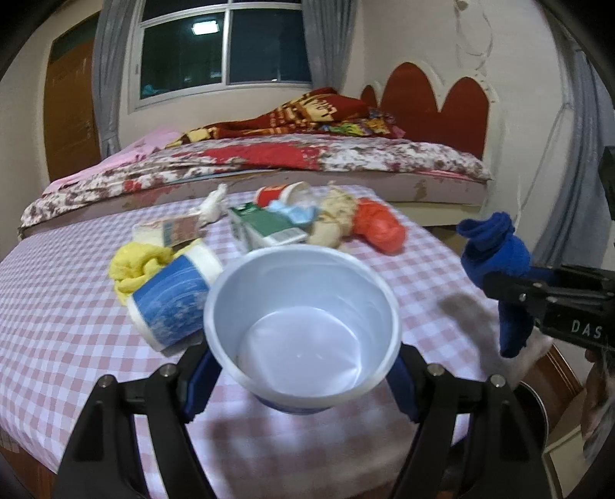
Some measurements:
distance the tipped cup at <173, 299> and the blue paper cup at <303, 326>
A straight line from the tipped cup at <173, 299> to the blue paper cup at <303, 326> would be 10.1 cm long.

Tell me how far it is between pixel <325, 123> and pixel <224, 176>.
In the real scene, pixel <325, 123> and pixel <224, 176> are separated by 99.8 cm, point to point.

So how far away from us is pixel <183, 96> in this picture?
Pixel <183, 96> appears at a camera distance of 139.6 cm.

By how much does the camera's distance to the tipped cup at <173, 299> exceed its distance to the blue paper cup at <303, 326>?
The depth gap between the blue paper cup at <303, 326> and the farther tipped cup at <173, 299> is 3.3 cm.

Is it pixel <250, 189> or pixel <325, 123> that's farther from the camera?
Of pixel <250, 189> and pixel <325, 123>, the camera is farther from pixel <325, 123>.

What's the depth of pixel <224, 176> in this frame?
The camera is separated from pixel <224, 176> by 52.9 cm.

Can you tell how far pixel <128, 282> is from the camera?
From where the picture was taken, pixel <128, 282> is about 19.4 cm away.

